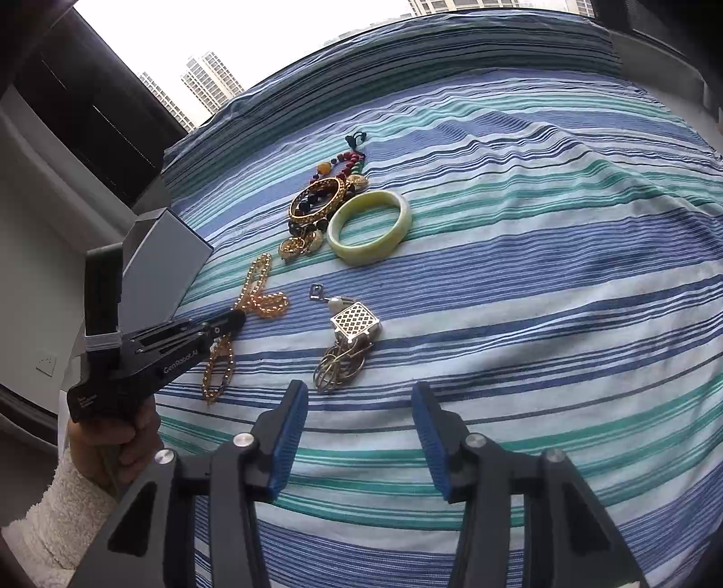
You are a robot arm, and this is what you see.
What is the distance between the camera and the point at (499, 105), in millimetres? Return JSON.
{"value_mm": 253}

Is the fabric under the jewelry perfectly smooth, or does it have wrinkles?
It has some wrinkles and soft folds in it.

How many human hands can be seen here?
One hand is visible, at the left side.

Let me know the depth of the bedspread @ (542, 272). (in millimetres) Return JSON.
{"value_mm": 150}

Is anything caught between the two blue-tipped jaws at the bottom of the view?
No, the two blue-tipped jaws are empty.

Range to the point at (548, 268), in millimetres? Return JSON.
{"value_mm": 149}

